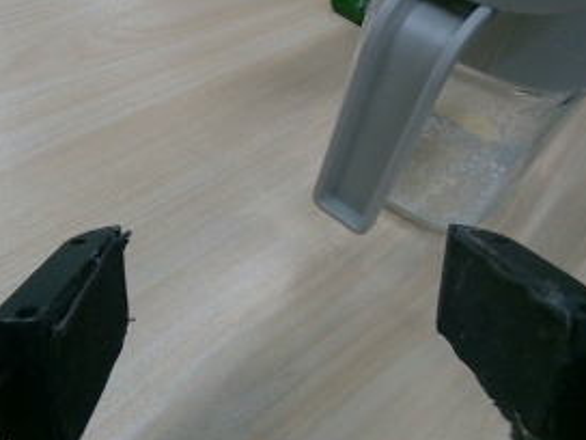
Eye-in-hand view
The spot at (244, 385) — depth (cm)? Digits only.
14
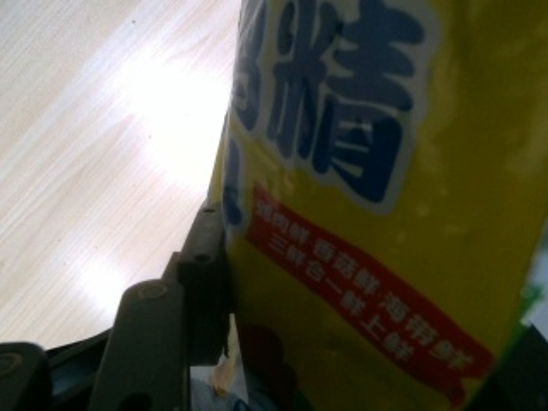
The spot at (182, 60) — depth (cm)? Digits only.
27
